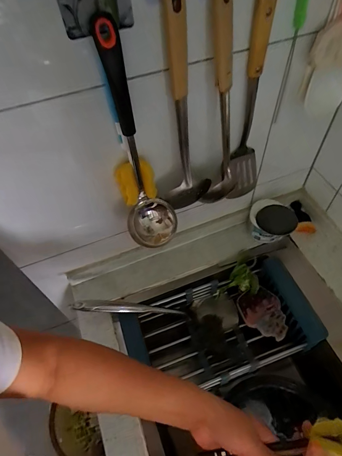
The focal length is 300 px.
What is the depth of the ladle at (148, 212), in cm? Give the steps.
Edges: (109, 13), (153, 248)
Physical size ≈ 33.2 cm
Size in the image = √((153 − 109)² + (248 − 13)²) = 239 px
Distance from the camera = focal length × physical size / size in the image = 300 × 33.2 / 239 = 41.7 cm
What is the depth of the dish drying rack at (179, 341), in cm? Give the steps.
Edges: (129, 356), (296, 283)
Physical size ≈ 39.2 cm
Size in the image = √((296 − 129)² + (356 − 283)²) = 182 px
Distance from the camera = focal length × physical size / size in the image = 300 × 39.2 / 182 = 64.6 cm
